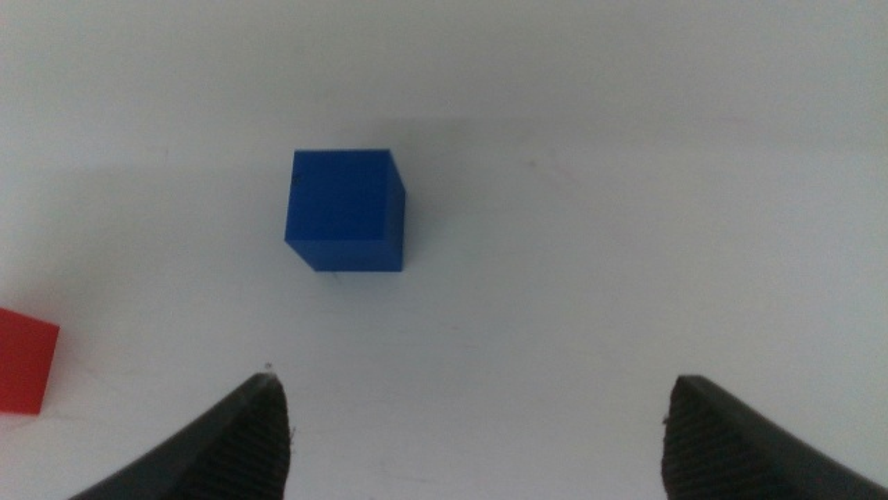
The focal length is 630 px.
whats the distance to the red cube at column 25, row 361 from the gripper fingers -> That's about 30.5 centimeters.
